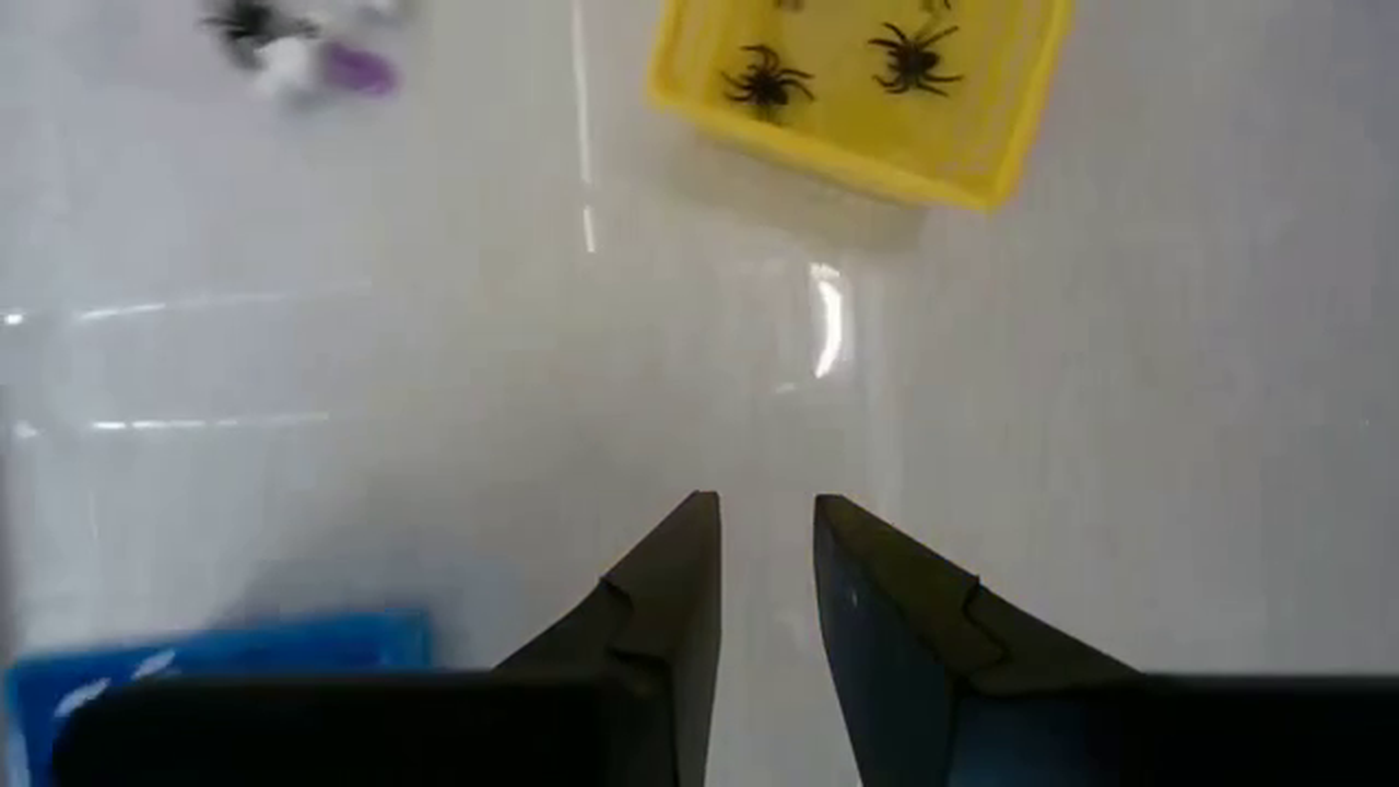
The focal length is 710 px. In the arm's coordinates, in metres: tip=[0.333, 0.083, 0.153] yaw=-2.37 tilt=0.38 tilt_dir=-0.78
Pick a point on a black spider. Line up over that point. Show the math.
Black spider: pixel (914, 62)
Going straight down, the gripper lands at: (738, 463)
Gap right in the picture: about 0.065 m
Gap up in the picture: about 0.146 m
Picture right, in the arm's axes = (cos(yaw), sin(yaw)) = (cos(-2.37), sin(-2.37)) = (-0.717, -0.697)
Picture up, in the arm's axes = (-sin(yaw), cos(yaw)) = (0.697, -0.717)
Move = gap right * picture right + gap up * picture up = 0.065 * (-0.717, -0.697) + 0.146 * (0.697, -0.717) = (0.055, -0.150) m
Goal = tip + move = (0.333, 0.083) + (0.055, -0.150) = (0.388, -0.067) m
Distance to move = sqrt(0.055^2 + (-0.150)^2) = 0.160 m
Lined up to begin with (within 0.02 m)? 0.160 >= 0.02, so no
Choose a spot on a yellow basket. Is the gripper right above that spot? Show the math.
Yellow basket: pixel (921, 145)
Going straight down, the gripper lands at: (738, 463)
Gap right in the picture: about 0.067 m
Gap up in the picture: about 0.115 m
Picture right, in the arm's axes = (cos(yaw), sin(yaw)) = (cos(-2.37), sin(-2.37)) = (-0.717, -0.697)
Picture up, in the arm's axes = (-sin(yaw), cos(yaw)) = (0.697, -0.717)
Move = gap right * picture right + gap up * picture up = 0.067 * (-0.717, -0.697) + 0.115 * (0.697, -0.717) = (0.032, -0.129) m
Goal = tip + move = (0.333, 0.083) + (0.032, -0.129) = (0.365, -0.046) m
Distance to move = sqrt(0.032^2 + (-0.129)^2) = 0.133 m
Lined up (within 0.02 m)? 0.133 >= 0.02, so no
